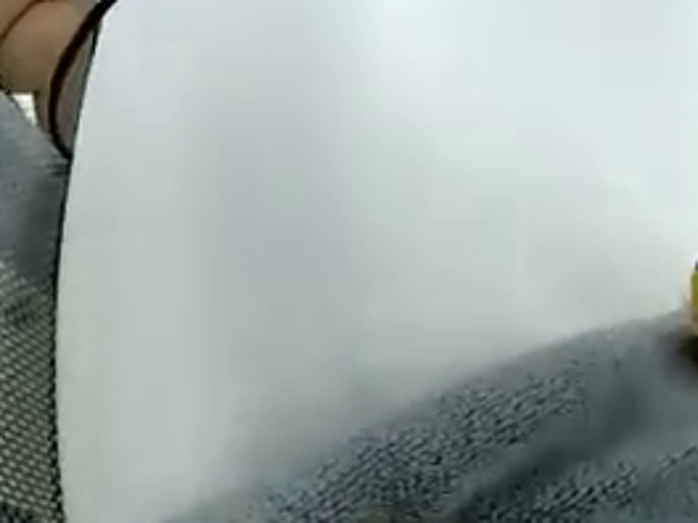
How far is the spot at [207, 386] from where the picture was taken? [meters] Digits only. 0.145
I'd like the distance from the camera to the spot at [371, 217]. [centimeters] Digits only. 18.1
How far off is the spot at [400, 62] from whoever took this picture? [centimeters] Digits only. 23.8
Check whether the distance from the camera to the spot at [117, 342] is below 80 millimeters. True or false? False.
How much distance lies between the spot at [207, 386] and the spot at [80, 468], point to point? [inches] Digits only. 1.7
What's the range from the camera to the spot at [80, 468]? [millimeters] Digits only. 129
